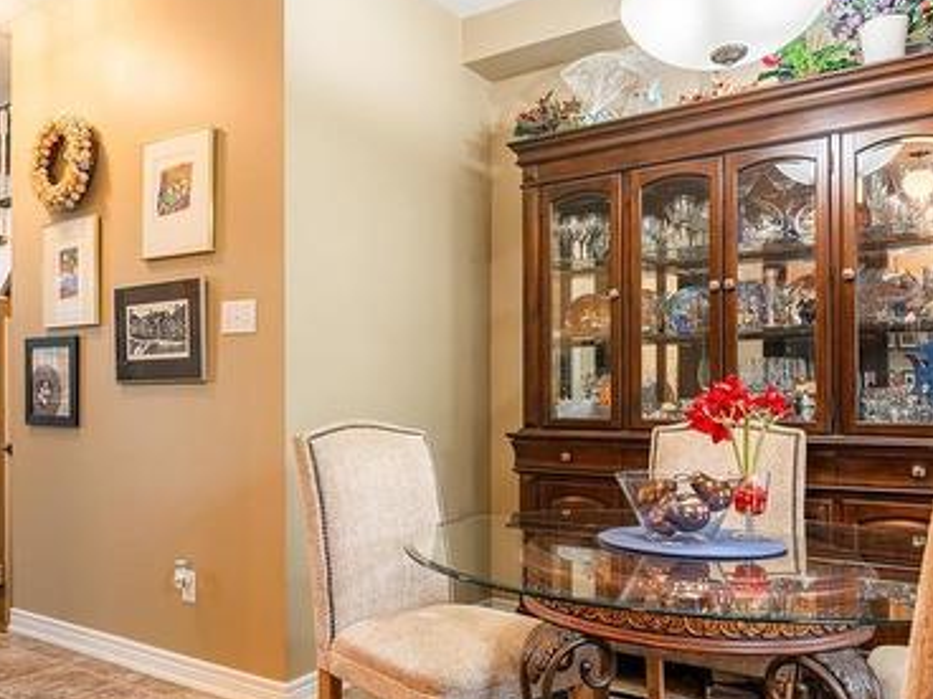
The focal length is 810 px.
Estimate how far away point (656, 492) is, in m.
1.882
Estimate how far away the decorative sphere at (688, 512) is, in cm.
185.3
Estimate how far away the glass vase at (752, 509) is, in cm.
183.8
